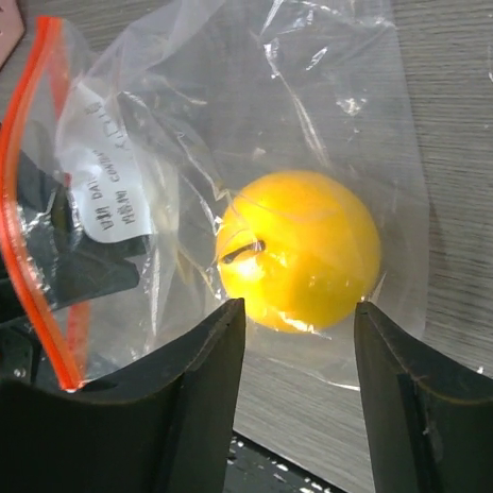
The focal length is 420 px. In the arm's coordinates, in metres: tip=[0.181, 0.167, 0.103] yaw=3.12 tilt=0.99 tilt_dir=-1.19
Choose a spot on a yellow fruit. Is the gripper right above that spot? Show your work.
Yellow fruit: pixel (300, 244)
Where the gripper would land: (348, 300)
Offset right in the picture ≈ -0.016 m
Offset up in the picture ≈ 0.024 m
Picture right, in the arm's axes = (cos(yaw), sin(yaw)) = (cos(3.12), sin(3.12)) = (-1.000, 0.022)
Picture up, in the arm's axes = (-sin(yaw), cos(yaw)) = (-0.022, -1.000)
Move = offset right * picture right + offset up * picture up = -0.016 * (-1.000, 0.022) + 0.024 * (-0.022, -1.000) = (0.015, -0.024) m
Target = tip + move = (0.181, 0.167) + (0.015, -0.024) = (0.196, 0.143) m
Length of the move = sqrt(0.015^2 + (-0.024)^2) = 0.028 m
Lined up (within 0.02 m)? 0.028 >= 0.02, so no
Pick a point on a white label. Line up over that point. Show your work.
White label: pixel (94, 151)
Where the gripper would land: (348, 300)
Offset right in the picture ≈ -0.117 m
Offset up in the picture ≈ 0.071 m
Picture right, in the arm's axes = (cos(yaw), sin(yaw)) = (cos(3.12), sin(3.12)) = (-1.000, 0.022)
Picture up, in the arm's axes = (-sin(yaw), cos(yaw)) = (-0.022, -1.000)
Move = offset right * picture right + offset up * picture up = -0.117 * (-1.000, 0.022) + 0.071 * (-0.022, -1.000) = (0.115, -0.074) m
Target = tip + move = (0.181, 0.167) + (0.115, -0.074) = (0.296, 0.093) m
Length of the move = sqrt(0.115^2 + (-0.074)^2) = 0.137 m
Already lined up (within 0.02 m)? 0.137 >= 0.02, so no
